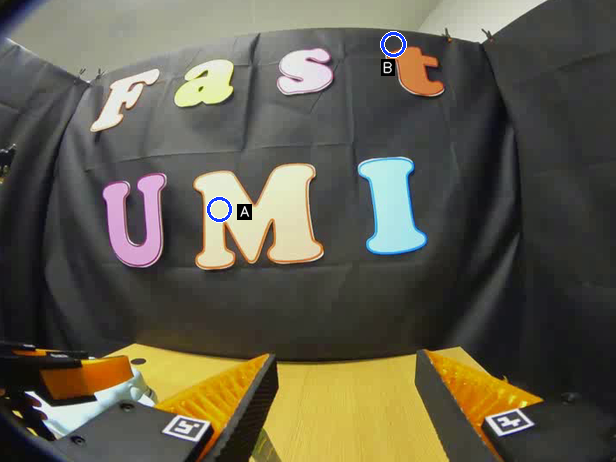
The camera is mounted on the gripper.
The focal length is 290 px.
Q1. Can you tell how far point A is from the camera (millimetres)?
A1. 794 mm

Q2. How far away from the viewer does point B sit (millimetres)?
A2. 837 mm

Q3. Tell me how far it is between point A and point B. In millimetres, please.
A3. 962 mm

